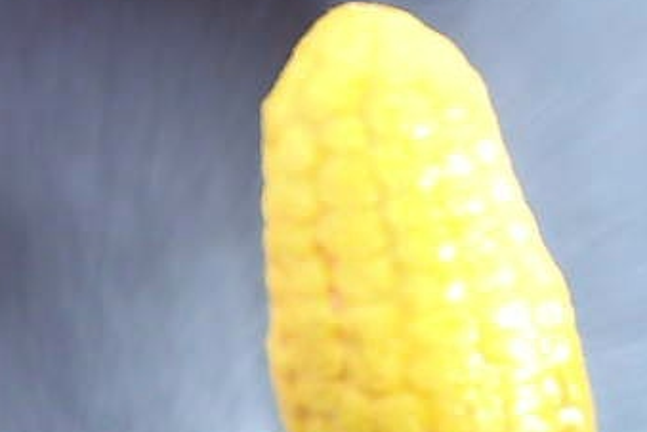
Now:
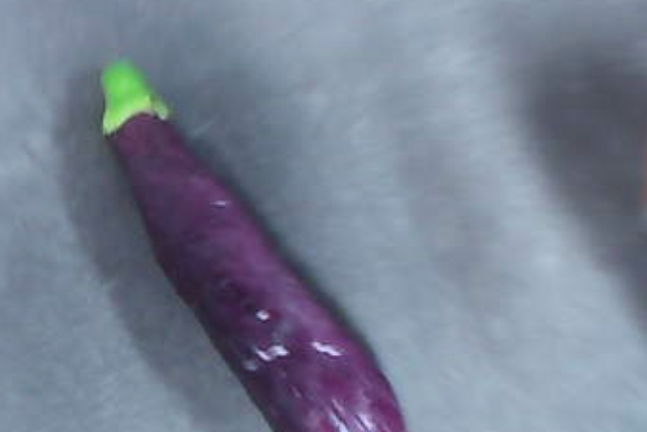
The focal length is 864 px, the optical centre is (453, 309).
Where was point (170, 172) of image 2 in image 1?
out of view
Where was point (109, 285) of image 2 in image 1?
out of view
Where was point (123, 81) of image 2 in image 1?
out of view
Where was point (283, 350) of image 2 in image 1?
out of view
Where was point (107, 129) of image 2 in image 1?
out of view
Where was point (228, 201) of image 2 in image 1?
out of view
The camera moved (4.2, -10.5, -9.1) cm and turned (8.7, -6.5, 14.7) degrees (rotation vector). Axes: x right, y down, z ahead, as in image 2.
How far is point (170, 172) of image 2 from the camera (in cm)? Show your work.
Match in image 1: out of view, so can't triangulate
Depth by eye ≈ 29.6 cm
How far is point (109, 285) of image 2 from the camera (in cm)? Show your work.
Match in image 1: out of view, so can't triangulate
Depth by eye ≈ 30.8 cm
